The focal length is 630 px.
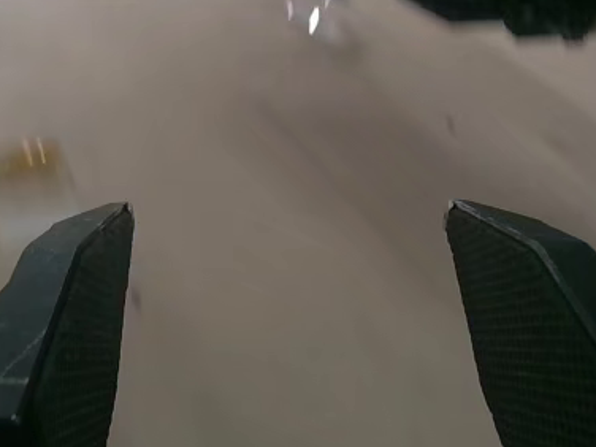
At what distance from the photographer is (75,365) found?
6.9 cm

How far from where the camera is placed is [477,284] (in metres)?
0.10

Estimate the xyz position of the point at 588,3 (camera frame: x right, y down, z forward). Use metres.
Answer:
(0.116, -0.088, 0.256)

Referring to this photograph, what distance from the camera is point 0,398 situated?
5.8 centimetres

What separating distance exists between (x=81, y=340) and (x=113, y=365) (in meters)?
0.01

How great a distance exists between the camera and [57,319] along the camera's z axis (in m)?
0.07

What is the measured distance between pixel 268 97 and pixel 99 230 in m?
0.19

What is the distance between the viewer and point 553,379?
0.244 feet

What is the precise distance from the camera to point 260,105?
0.26 meters

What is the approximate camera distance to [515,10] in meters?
0.26

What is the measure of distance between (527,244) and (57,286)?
0.06 metres

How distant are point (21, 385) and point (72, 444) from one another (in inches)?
0.47

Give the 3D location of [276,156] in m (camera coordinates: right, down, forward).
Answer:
(-0.008, -0.027, 0.245)

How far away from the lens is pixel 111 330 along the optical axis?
0.09m
